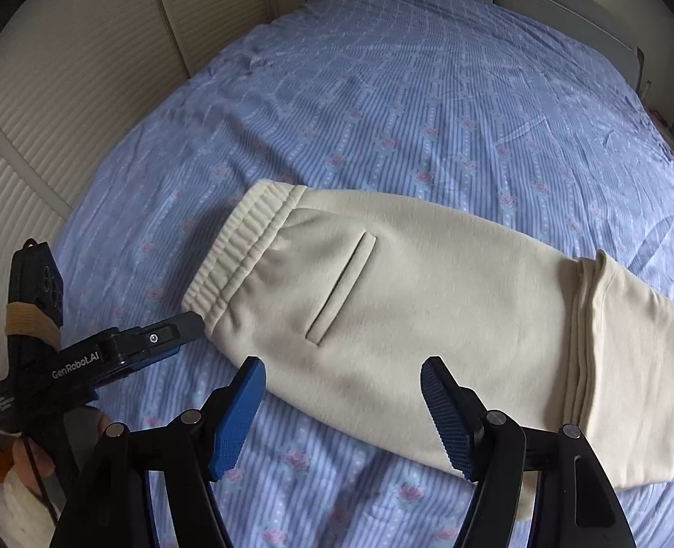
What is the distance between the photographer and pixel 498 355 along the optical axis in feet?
0.66

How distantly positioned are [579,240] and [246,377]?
1.206 feet

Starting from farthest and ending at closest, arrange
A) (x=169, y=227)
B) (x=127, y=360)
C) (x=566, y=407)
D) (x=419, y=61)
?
(x=419, y=61)
(x=169, y=227)
(x=566, y=407)
(x=127, y=360)

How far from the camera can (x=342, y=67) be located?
0.43 metres

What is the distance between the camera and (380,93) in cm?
37.2

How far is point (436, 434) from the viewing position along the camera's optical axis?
0.585 feet

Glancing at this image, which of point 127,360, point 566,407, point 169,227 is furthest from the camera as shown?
point 169,227

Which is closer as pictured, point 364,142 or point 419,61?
point 364,142

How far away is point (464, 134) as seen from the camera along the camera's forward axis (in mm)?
321

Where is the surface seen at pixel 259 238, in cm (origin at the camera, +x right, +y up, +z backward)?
(-6.3, 2.9, -22.6)

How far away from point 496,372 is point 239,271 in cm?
22.4

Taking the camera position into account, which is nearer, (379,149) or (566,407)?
(566,407)

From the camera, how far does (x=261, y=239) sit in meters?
0.23

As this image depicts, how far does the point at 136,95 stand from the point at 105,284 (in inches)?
43.63

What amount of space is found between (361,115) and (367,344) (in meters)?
0.30

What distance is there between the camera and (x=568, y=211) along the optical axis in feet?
0.87

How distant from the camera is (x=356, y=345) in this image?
0.20 metres

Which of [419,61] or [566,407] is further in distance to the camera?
[419,61]

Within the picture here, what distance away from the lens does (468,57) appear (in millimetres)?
447

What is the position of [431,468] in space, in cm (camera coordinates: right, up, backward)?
(7.6, -15.6, -18.0)

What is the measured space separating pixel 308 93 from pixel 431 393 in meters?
0.45

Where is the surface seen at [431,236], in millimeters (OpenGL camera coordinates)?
(87, 34, -249)

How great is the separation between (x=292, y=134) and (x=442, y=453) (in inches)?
15.37
